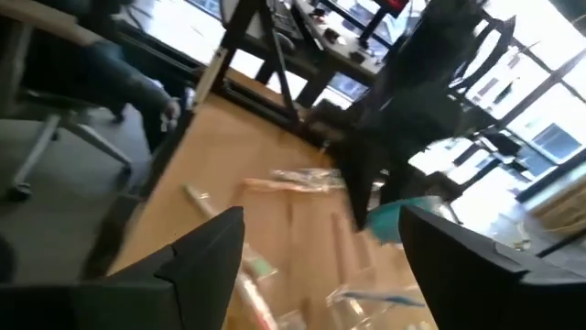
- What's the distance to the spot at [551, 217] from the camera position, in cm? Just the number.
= 413.4
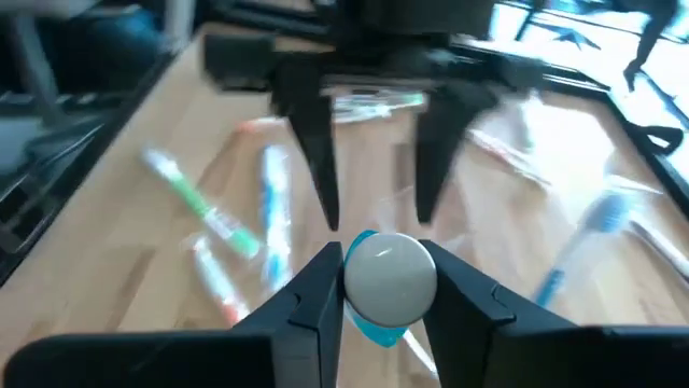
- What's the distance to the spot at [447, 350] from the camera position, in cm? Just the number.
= 7.9
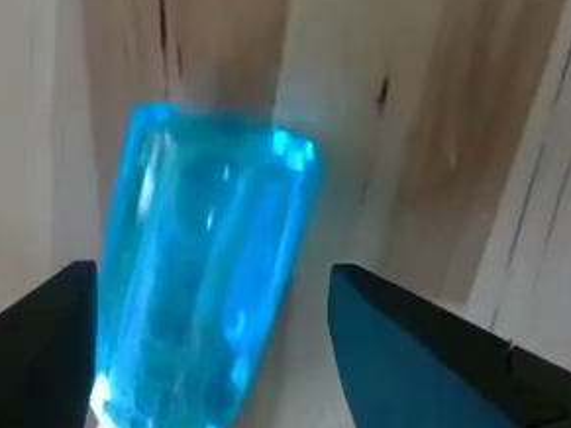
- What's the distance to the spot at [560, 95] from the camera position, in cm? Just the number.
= 11.6
